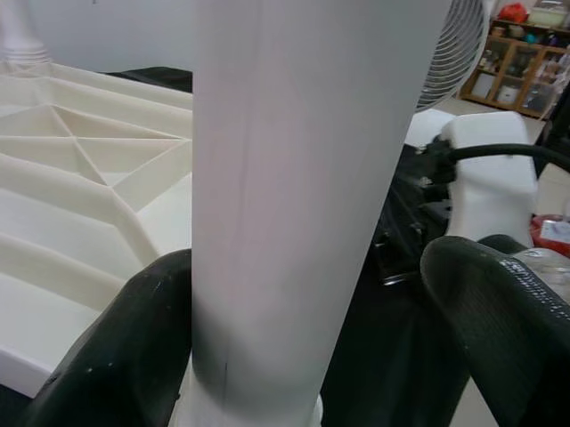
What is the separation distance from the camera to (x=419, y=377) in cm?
19.5

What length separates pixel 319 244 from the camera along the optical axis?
6.2 cm

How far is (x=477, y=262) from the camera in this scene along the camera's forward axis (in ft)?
0.255

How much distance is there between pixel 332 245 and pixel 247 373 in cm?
3.4

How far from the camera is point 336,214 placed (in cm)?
6.0

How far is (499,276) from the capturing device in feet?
0.233

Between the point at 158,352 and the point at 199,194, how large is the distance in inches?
1.14

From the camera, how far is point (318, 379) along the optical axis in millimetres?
86

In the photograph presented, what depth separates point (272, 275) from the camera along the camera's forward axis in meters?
0.063

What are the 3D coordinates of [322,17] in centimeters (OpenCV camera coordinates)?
(0.5, -2.6, 4.7)

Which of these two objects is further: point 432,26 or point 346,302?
point 346,302

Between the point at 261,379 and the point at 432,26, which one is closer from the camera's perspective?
the point at 432,26

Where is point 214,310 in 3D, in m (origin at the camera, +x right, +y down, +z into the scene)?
(-0.014, 0.019, 0.071)

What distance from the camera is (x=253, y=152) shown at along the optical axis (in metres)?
0.055

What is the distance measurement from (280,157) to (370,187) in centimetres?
1.7

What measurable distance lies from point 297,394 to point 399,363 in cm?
13.4

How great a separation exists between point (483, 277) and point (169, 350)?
0.211 ft

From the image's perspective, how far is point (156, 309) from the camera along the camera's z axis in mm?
64

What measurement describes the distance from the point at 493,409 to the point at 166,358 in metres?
0.063

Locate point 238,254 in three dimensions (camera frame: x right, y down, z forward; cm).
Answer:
(-0.9, 0.7, 6.3)
